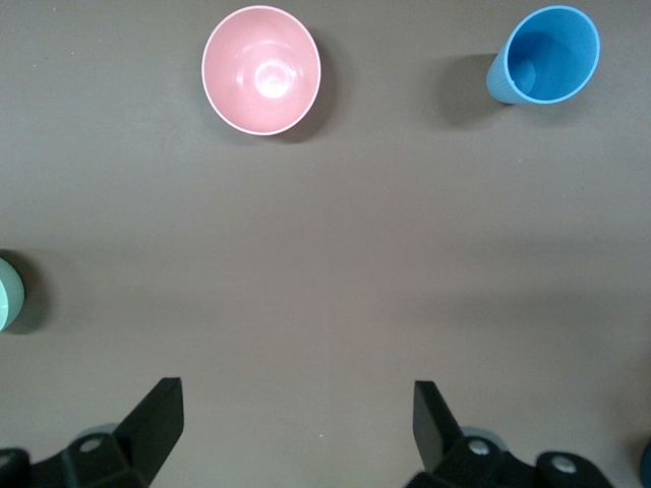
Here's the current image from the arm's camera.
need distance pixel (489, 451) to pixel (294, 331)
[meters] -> about 0.475 m
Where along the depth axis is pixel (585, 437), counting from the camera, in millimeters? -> about 553 mm
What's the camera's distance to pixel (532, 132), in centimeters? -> about 47.2 cm
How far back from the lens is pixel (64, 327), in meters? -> about 0.602 m
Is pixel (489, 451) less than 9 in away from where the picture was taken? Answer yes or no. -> yes
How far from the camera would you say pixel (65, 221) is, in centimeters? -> about 56.2 cm
